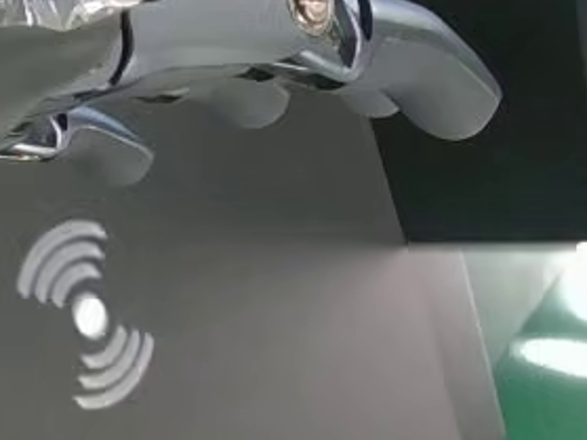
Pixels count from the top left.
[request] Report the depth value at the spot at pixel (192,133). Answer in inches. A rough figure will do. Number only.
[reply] 12
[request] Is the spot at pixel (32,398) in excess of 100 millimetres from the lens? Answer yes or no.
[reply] yes
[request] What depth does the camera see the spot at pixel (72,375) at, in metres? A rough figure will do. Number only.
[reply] 0.26
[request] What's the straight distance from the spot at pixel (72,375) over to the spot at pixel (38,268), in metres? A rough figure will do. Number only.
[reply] 0.03
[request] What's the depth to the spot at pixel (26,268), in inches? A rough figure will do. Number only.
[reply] 10
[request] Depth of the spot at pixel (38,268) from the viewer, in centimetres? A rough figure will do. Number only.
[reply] 25
